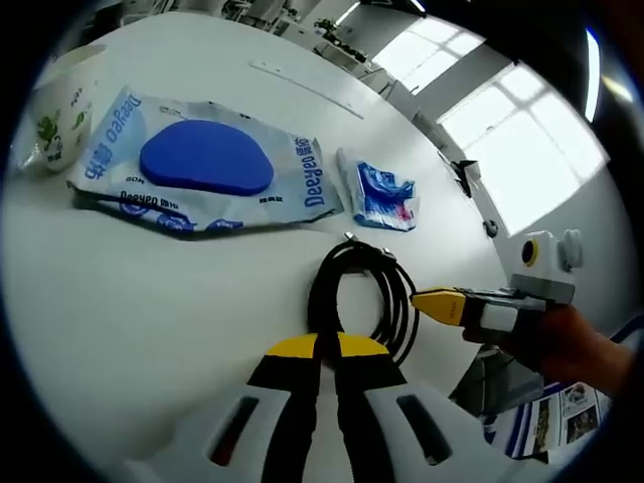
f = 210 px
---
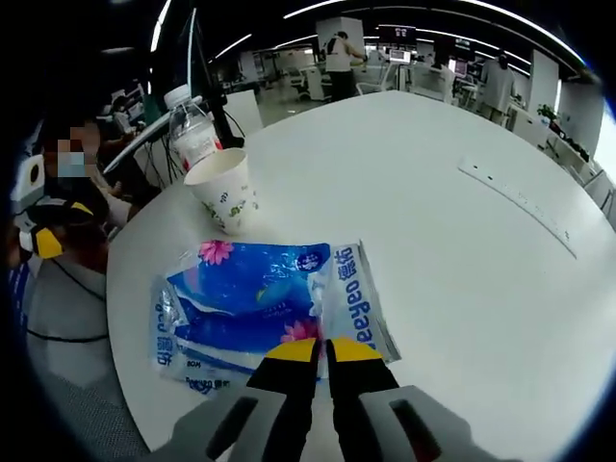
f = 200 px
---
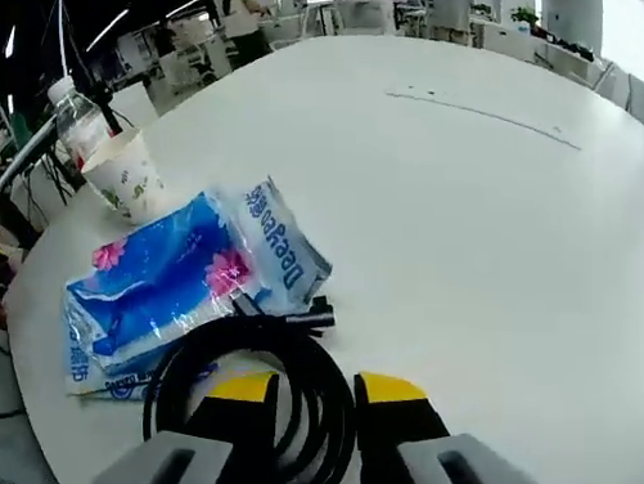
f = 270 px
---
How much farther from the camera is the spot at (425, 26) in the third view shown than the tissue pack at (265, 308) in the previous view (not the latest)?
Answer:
178.0 centimeters
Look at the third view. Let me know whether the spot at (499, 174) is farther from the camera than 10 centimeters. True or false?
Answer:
true
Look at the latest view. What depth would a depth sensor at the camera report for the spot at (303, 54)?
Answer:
59.4 centimeters
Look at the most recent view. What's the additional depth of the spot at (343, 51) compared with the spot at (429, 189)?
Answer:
35.8 centimeters
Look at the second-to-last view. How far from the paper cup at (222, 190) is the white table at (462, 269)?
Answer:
23.8 centimeters
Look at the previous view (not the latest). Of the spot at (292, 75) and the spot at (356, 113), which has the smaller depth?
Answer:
the spot at (356, 113)
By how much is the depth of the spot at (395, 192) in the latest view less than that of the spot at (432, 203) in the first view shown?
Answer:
25.7 centimeters
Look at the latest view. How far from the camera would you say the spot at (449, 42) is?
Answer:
182.7 centimeters
